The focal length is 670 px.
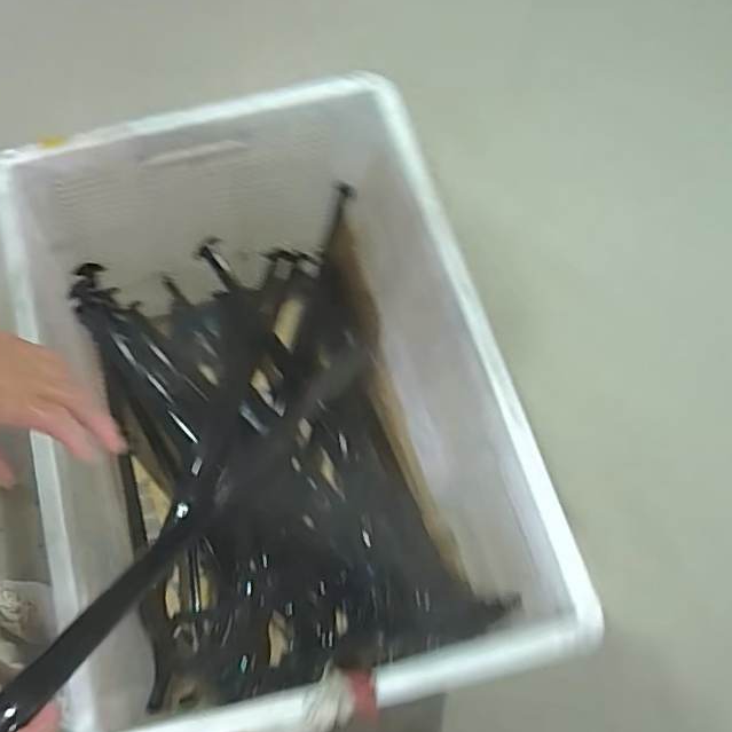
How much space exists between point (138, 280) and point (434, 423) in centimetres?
64.6

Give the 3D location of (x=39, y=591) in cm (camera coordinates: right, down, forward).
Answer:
(-59.3, 41.2, 109.5)

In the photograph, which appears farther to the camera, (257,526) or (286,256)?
(286,256)

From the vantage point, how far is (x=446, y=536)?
1.080 metres

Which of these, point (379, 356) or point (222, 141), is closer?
point (222, 141)

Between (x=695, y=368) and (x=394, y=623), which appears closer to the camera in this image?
(x=394, y=623)

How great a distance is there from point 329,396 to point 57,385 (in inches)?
32.74

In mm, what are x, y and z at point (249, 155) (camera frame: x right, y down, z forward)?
(-184, -308, 1049)

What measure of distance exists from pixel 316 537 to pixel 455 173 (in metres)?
1.218

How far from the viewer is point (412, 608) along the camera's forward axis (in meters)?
1.070

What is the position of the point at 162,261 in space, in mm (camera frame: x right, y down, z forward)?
(-369, -182, 1192)

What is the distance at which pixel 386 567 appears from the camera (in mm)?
1117

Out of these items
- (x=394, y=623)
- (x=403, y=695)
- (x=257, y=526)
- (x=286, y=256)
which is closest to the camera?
(x=403, y=695)

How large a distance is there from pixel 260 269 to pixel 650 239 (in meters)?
1.077

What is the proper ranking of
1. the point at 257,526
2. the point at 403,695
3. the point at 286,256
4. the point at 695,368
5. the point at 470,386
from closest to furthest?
the point at 403,695, the point at 470,386, the point at 257,526, the point at 286,256, the point at 695,368

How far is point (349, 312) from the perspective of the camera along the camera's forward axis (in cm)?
129.5

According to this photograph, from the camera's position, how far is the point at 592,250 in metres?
1.913

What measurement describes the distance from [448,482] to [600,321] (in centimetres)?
95.9

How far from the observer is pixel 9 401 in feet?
1.332

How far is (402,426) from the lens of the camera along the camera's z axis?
3.816 ft

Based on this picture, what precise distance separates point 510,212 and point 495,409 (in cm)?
119.6

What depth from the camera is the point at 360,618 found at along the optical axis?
1087 mm

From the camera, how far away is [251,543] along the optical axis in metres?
1.159
